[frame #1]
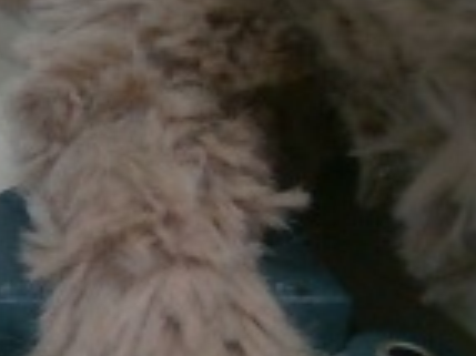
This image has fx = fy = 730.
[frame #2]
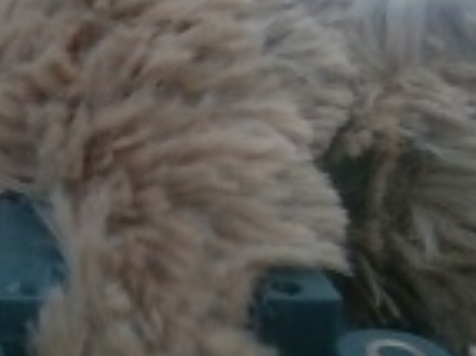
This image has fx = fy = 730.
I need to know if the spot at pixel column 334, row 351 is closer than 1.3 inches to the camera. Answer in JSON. {"result": false}
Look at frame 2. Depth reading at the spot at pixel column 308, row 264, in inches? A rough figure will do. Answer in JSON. {"result_in": 3}
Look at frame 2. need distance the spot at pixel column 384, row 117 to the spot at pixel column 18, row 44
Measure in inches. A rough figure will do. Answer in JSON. {"result_in": 2}
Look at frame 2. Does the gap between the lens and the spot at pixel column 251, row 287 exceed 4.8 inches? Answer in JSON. {"result": false}
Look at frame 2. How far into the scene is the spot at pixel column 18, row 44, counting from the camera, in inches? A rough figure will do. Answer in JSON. {"result_in": 3}
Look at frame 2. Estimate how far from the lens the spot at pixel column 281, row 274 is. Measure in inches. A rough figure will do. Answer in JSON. {"result_in": 3}
